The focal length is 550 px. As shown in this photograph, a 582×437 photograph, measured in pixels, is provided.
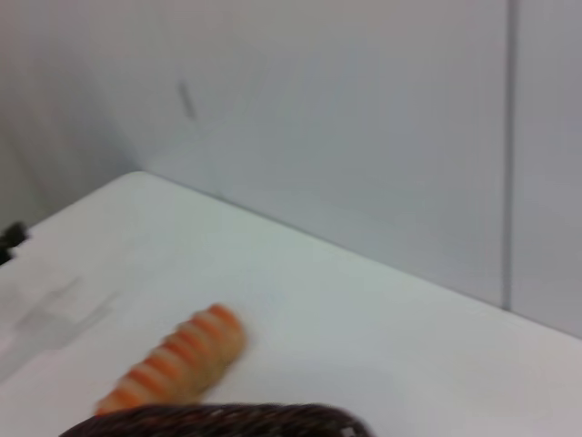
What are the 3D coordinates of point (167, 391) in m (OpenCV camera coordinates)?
(-0.097, 0.129, 0.414)

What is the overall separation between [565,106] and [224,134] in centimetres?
36.9

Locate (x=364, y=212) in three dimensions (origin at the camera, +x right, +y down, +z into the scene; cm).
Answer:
(6.3, -0.7, 51.5)

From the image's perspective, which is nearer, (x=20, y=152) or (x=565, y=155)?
(x=565, y=155)

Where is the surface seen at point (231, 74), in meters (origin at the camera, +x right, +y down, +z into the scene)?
(-0.063, -0.140, 0.533)

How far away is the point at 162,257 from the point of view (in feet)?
2.094

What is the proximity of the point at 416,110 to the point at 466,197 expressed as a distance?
0.076m

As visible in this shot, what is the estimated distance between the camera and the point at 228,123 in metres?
0.589

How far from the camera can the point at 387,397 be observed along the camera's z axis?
0.418 meters

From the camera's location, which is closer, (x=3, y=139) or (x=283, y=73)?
(x=283, y=73)

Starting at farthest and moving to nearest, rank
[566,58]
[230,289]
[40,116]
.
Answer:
[40,116], [230,289], [566,58]

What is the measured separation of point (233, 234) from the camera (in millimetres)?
645

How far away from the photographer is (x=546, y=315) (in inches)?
17.10

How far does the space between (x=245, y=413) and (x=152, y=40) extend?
1.418 feet

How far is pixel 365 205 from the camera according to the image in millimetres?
509

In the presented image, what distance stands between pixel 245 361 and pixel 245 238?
18.5 centimetres

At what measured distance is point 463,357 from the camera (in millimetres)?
433

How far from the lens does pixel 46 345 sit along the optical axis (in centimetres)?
55.5

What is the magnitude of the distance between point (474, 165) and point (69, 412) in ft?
1.273

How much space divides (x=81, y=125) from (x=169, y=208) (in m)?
0.266

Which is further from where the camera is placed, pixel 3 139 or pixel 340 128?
pixel 3 139

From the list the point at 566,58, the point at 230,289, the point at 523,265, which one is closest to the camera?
the point at 566,58

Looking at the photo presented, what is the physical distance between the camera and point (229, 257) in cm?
60.9
